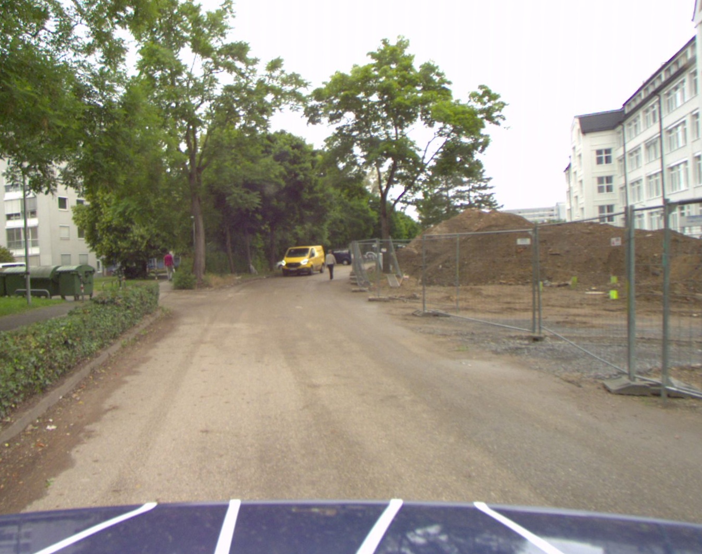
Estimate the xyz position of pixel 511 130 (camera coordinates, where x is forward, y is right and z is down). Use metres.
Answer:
(22.92, 6.52, -6.40)

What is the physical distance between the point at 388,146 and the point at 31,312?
1563 centimetres

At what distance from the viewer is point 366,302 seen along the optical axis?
54.8ft

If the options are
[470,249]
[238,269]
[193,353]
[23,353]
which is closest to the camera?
[23,353]

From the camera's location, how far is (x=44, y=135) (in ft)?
13.9

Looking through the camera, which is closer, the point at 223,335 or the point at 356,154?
the point at 223,335

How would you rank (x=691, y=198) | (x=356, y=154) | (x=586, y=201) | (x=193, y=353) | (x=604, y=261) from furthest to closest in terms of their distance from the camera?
(x=586, y=201) → (x=691, y=198) → (x=356, y=154) → (x=604, y=261) → (x=193, y=353)

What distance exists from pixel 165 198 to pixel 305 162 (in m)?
15.8

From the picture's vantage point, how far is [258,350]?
863 centimetres

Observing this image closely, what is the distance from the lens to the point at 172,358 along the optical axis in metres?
7.69

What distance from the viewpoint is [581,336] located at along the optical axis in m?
10.8

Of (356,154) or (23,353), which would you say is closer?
(23,353)

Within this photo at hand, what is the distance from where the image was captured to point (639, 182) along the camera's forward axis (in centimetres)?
6982

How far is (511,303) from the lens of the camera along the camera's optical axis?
15.5m

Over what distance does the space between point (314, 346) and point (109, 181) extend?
481 centimetres

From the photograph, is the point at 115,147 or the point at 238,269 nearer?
the point at 115,147

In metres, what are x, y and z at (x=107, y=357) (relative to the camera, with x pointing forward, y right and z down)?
(6.97, -3.89, 1.31)

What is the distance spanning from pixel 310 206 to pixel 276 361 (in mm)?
28753

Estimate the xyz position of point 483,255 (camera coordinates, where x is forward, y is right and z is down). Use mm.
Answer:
(22361, 5223, -921)

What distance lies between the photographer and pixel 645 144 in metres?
65.4

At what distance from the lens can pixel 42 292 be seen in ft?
53.2

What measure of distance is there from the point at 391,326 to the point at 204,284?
41.4ft

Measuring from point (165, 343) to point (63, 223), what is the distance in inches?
1780
